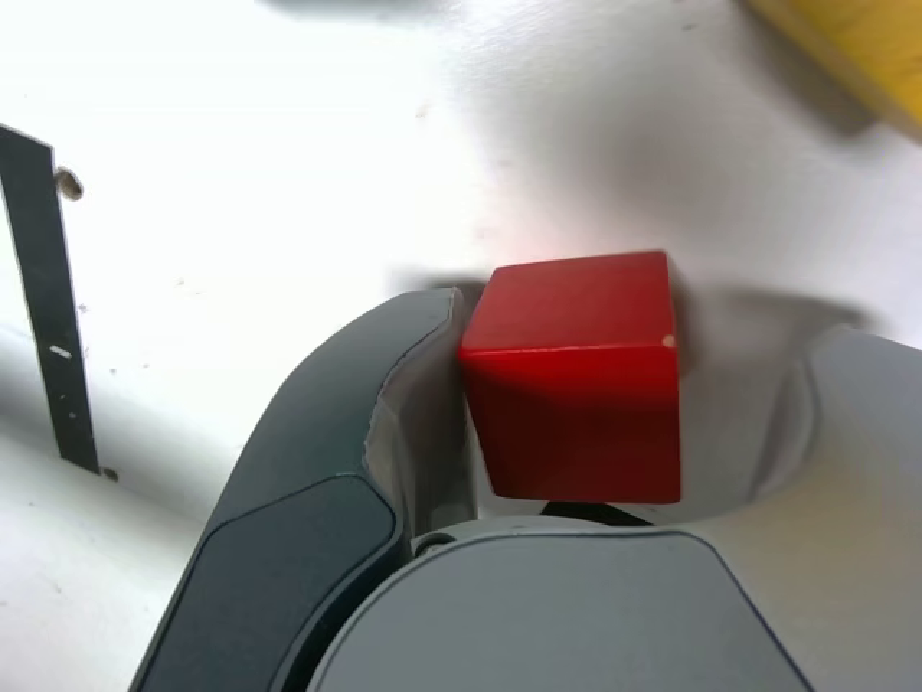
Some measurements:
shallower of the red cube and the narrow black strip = the red cube
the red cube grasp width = 0.040 m
